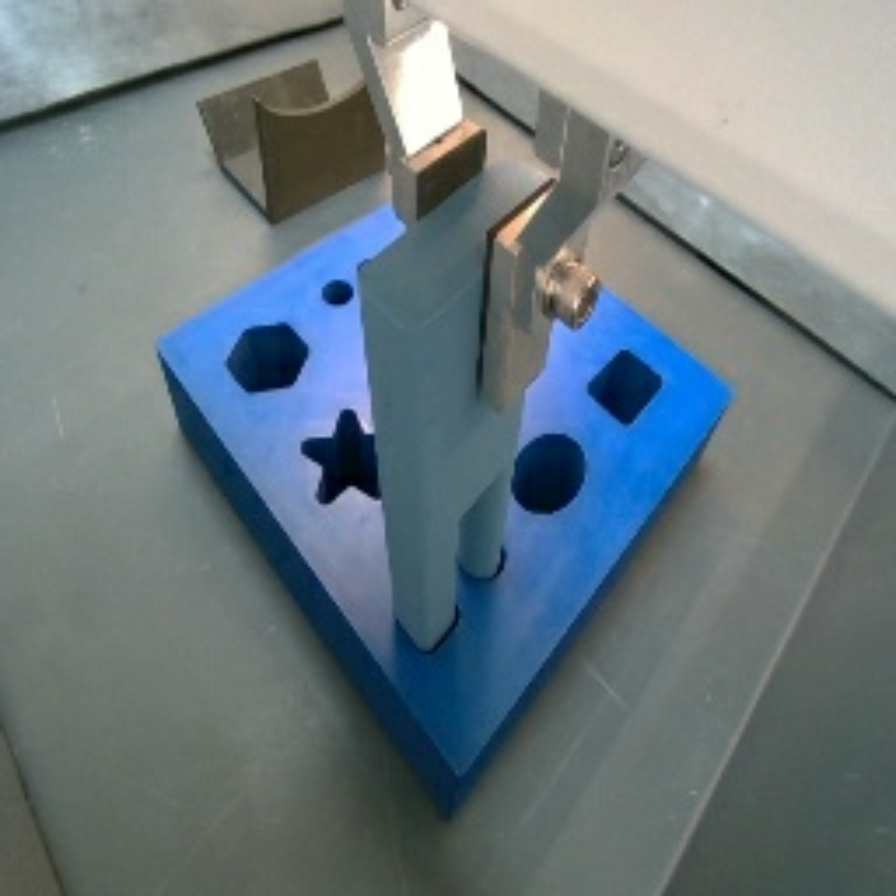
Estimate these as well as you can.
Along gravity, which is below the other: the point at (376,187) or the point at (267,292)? the point at (376,187)
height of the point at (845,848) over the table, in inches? approx. 3 inches
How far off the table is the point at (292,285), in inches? approx. 2 inches
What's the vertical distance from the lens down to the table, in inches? approx. 10 inches
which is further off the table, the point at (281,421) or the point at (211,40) the point at (281,421)
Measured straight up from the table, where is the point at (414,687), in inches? approx. 2 inches
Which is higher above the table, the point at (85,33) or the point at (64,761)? the point at (85,33)
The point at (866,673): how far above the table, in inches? approx. 2 inches
